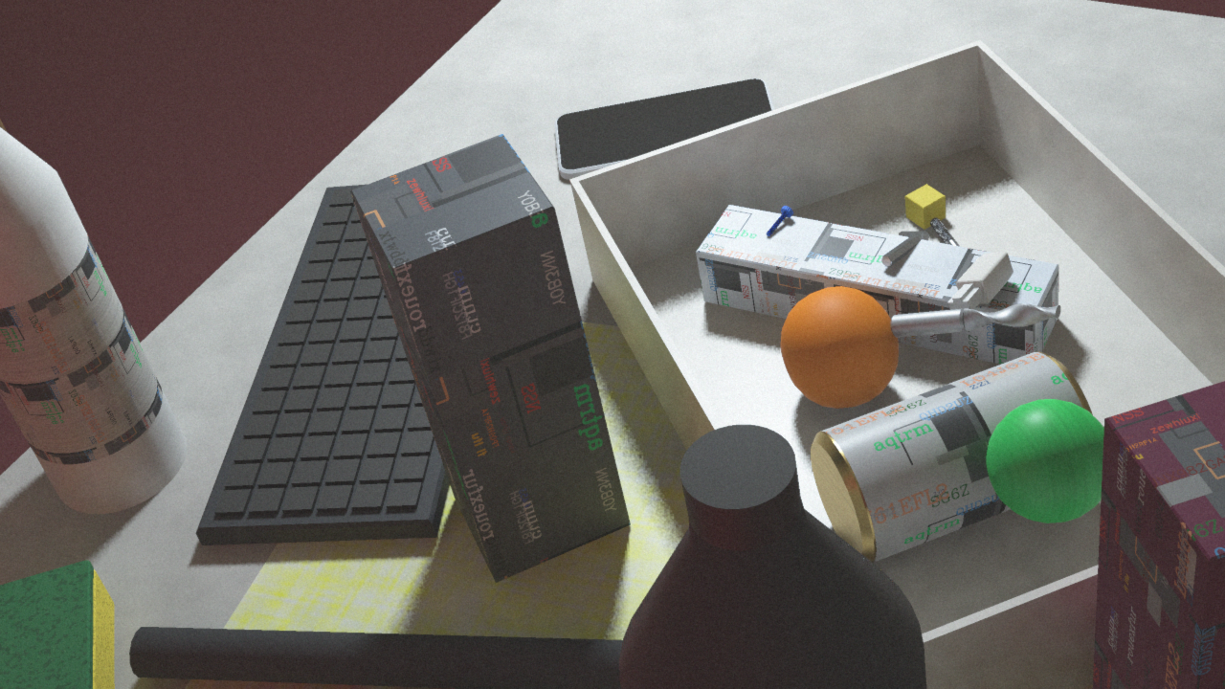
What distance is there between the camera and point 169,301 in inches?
88.39

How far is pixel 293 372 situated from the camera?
941 mm

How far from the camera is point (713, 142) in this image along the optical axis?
94.7 centimetres

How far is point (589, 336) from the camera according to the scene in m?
0.946

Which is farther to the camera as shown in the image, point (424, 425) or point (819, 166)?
point (819, 166)

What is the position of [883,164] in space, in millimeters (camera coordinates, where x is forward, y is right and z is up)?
(998, 166, 110)

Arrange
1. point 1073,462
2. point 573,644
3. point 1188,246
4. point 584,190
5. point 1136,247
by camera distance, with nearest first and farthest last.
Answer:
point 1073,462 → point 573,644 → point 1188,246 → point 1136,247 → point 584,190

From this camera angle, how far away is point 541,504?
798mm

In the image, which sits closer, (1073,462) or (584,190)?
(1073,462)

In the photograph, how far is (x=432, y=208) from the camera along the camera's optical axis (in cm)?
71.1

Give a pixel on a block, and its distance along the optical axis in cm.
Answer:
(924, 206), 95.2 cm

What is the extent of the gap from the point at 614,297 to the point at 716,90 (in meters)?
0.238

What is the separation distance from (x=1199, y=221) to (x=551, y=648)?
0.456m

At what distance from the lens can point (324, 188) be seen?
1.105 metres

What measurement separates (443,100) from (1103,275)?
488 millimetres

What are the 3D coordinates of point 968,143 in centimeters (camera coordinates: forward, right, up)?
(101.0, 22.0, 12.4)

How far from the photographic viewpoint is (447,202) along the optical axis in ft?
2.337

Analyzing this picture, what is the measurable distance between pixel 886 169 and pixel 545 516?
341mm
